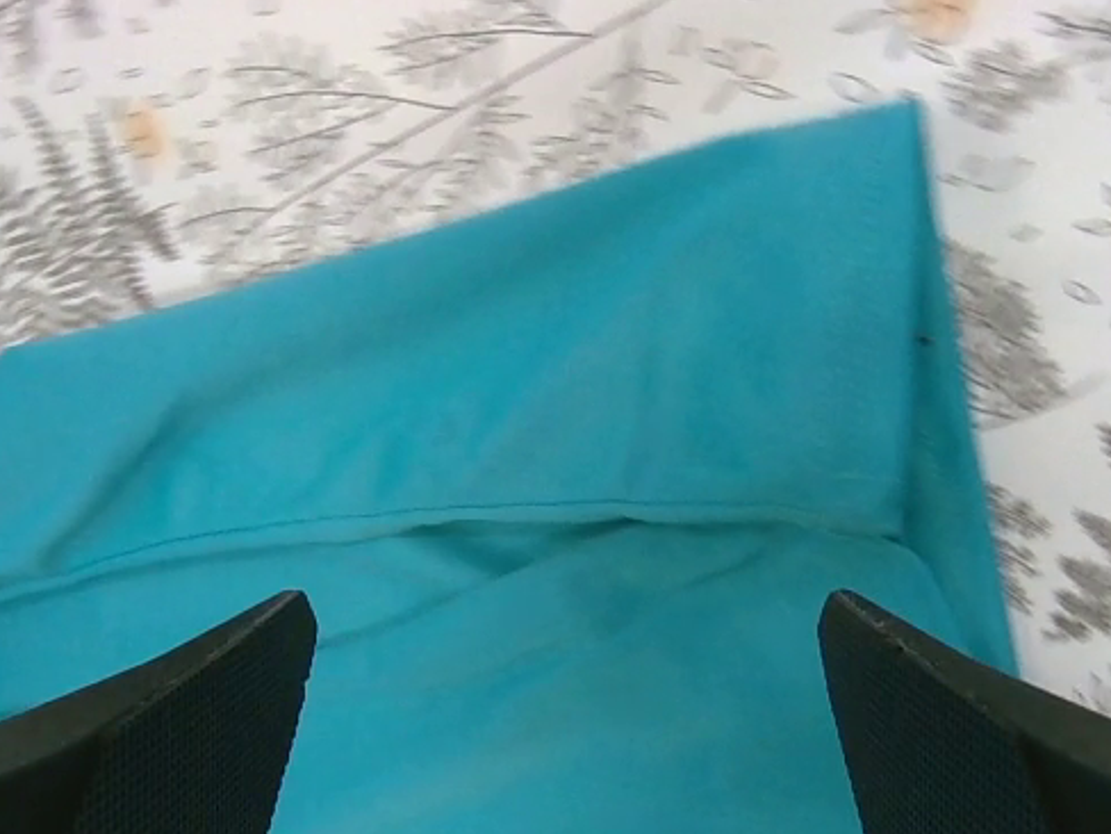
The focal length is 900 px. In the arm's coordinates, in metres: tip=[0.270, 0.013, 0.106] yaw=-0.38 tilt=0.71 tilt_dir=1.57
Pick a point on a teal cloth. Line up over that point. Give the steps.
Teal cloth: pixel (568, 447)
Going straight down, the gripper lands at: (657, 509)
Gap right in the picture ≈ -0.023 m
Gap up in the picture ≈ 0.014 m
Picture right, in the arm's axes = (cos(yaw), sin(yaw)) = (cos(-0.38), sin(-0.38)) = (0.929, -0.371)
Picture up, in the arm's axes = (-sin(yaw), cos(yaw)) = (0.371, 0.929)
Move = gap right * picture right + gap up * picture up = -0.023 * (0.929, -0.371) + 0.014 * (0.371, 0.929) = (-0.016, 0.022) m
Goal = tip + move = (0.270, 0.013) + (-0.016, 0.022) = (0.254, 0.035) m
Distance to move = sqrt((-0.016)^2 + 0.022^2) = 0.027 m
Lined up before the move (within 0.02 m)? 0.027 >= 0.02, so no
